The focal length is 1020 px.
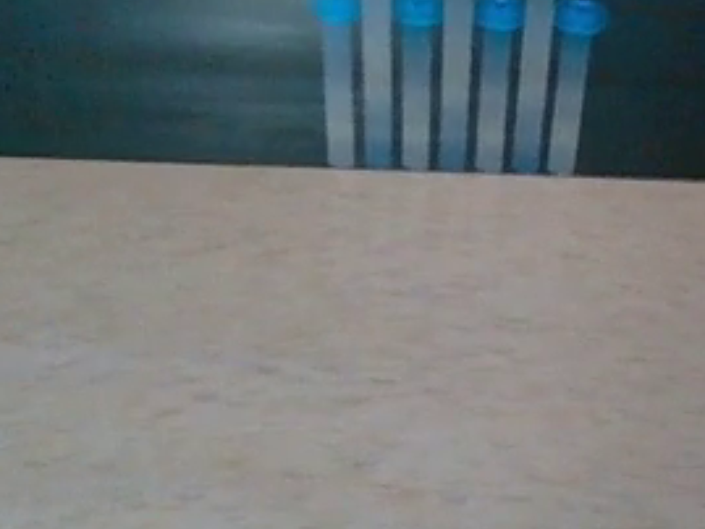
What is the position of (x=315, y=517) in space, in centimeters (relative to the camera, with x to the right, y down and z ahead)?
(-1.3, 8.9, 36.3)

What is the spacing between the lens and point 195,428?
39.9 cm

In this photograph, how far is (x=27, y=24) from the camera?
1.639 feet

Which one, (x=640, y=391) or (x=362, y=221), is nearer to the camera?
(x=640, y=391)

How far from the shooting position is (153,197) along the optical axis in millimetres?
511

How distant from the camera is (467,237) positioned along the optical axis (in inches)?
18.99

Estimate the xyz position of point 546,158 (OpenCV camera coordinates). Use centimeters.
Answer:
(9.9, -5.4, 51.8)

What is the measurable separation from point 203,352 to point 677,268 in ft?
0.704

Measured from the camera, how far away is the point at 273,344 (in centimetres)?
43.1

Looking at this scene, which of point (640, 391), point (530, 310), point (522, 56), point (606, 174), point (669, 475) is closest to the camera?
point (669, 475)

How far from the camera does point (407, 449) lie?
385 millimetres

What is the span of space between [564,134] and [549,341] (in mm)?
130

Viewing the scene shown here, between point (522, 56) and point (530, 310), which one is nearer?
point (530, 310)

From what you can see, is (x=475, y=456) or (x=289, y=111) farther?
(x=289, y=111)

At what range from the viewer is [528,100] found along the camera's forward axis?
499 millimetres

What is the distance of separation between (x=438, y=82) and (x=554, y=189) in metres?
0.077

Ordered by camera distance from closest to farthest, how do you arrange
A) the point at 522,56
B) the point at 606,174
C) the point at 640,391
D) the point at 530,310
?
the point at 640,391
the point at 530,310
the point at 522,56
the point at 606,174

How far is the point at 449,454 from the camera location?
38.2cm

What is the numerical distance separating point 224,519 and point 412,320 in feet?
0.399

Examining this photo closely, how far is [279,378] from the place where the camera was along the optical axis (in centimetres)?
41.6

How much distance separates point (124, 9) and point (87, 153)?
8.3cm

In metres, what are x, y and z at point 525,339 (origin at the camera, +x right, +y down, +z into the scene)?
(0.073, 0.032, 0.428)
